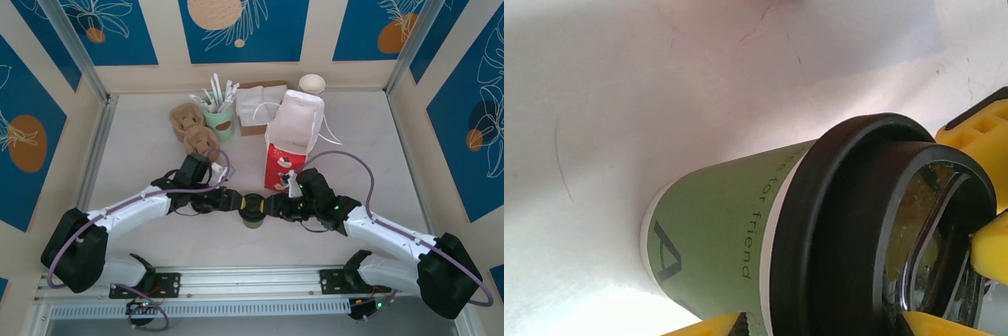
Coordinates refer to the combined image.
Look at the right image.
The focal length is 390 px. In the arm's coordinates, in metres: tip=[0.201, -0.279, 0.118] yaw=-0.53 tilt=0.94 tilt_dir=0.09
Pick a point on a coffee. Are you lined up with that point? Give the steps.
Coffee: at (713, 246)
Spot straight below the gripper: (819, 332)
Gap right in the picture ~ -0.006 m
Gap up in the picture ~ 0.018 m
Picture right, in the arm's axes = (cos(yaw), sin(yaw)) = (cos(-0.53), sin(-0.53)) = (0.863, -0.506)
Picture up, in the arm's axes = (-sin(yaw), cos(yaw)) = (0.506, 0.863)
Move = gap right * picture right + gap up * picture up = -0.006 * (0.863, -0.506) + 0.018 * (0.506, 0.863) = (0.004, 0.019) m
Goal = tip + move = (0.201, -0.279) + (0.004, 0.019) = (0.205, -0.260) m
Length of the move = sqrt(0.004**2 + 0.019**2) = 0.019 m
Lined up (within 0.02 m)? 0.019 < 0.02, so yes
